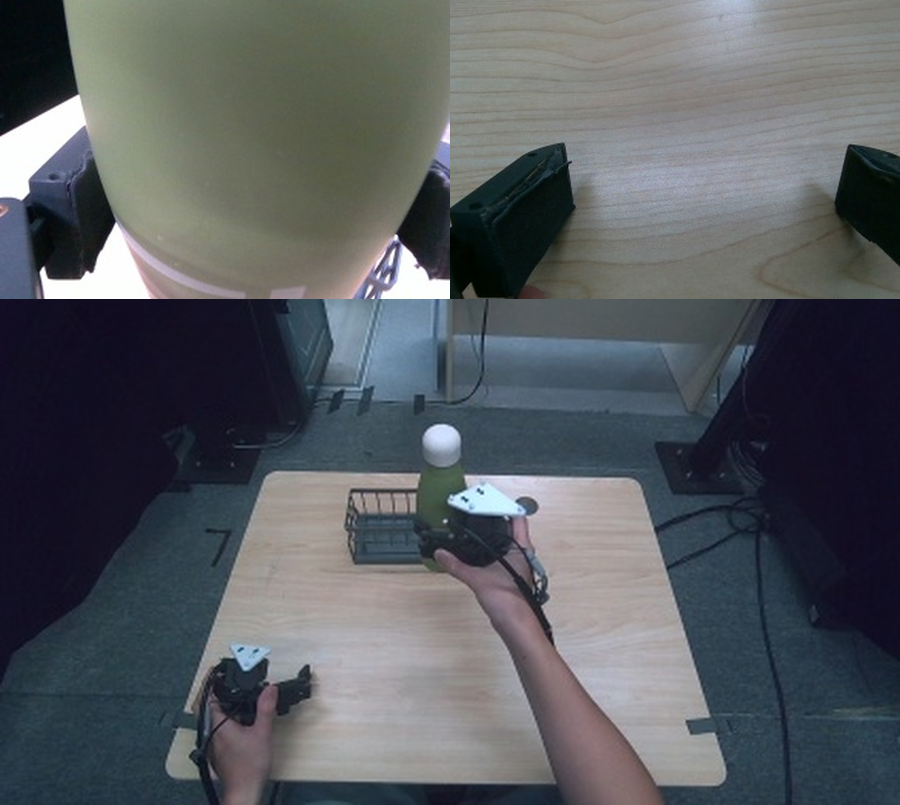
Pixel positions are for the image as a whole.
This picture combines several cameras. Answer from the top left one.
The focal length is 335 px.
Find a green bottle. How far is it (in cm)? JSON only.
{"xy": [277, 84], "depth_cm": 4.2}
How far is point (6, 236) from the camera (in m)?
0.057
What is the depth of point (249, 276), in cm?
6.3
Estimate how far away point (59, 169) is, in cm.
7.2
